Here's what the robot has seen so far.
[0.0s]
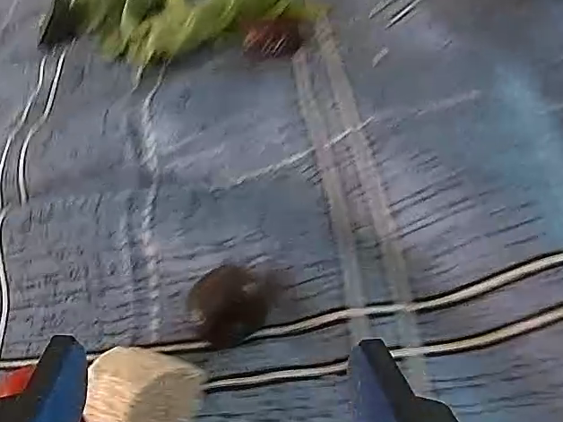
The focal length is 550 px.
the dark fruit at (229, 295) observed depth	6.6 in
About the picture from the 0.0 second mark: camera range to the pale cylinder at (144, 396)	5.8 in
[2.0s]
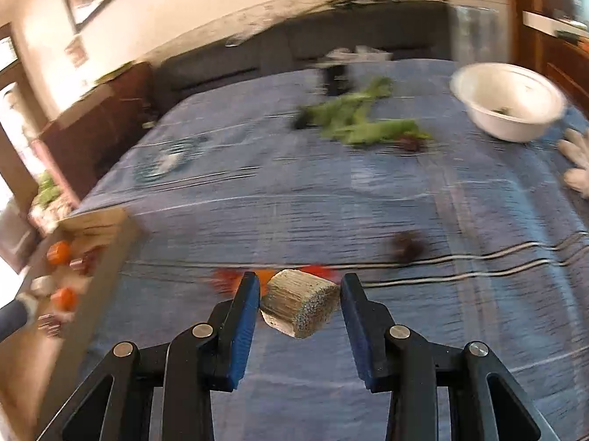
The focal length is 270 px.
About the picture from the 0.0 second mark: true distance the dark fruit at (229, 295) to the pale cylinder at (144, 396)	1.6 in
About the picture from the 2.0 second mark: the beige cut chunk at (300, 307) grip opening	1.2 in
